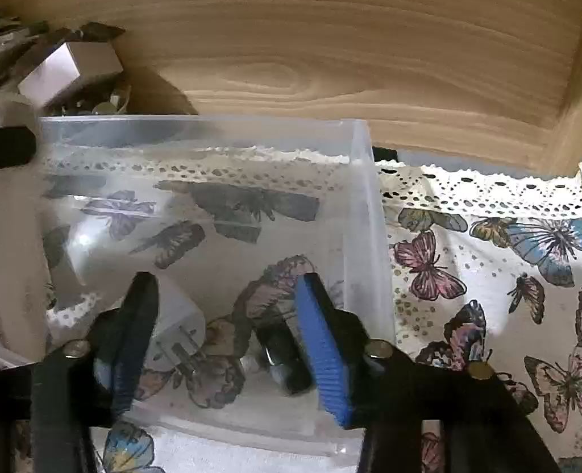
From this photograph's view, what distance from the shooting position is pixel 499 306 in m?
0.19

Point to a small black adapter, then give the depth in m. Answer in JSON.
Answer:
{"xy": [283, 364], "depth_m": 0.158}

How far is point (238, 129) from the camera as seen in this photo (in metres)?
0.20

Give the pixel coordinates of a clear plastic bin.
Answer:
(365, 219)

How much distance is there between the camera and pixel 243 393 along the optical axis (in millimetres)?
158

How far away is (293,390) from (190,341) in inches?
2.14

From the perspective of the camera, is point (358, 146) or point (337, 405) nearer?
point (337, 405)

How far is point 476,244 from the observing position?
0.734ft

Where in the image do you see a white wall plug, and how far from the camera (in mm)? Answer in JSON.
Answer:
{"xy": [178, 332], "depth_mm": 146}

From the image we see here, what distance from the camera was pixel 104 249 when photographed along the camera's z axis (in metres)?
0.21

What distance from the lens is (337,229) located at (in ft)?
0.76

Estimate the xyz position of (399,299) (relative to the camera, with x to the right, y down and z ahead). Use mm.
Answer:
(64, 37, 197)

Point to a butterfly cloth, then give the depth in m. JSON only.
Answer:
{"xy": [519, 276], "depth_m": 0.206}

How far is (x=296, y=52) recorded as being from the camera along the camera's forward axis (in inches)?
10.31

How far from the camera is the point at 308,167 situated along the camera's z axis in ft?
0.84

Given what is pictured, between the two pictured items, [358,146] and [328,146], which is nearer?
[358,146]

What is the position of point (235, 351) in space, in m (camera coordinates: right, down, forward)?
(-0.027, 0.059, 0.172)

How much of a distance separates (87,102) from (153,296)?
231mm

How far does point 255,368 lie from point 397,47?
255 millimetres

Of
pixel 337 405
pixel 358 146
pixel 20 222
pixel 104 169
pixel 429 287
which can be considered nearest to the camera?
pixel 337 405

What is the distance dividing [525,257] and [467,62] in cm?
16.2
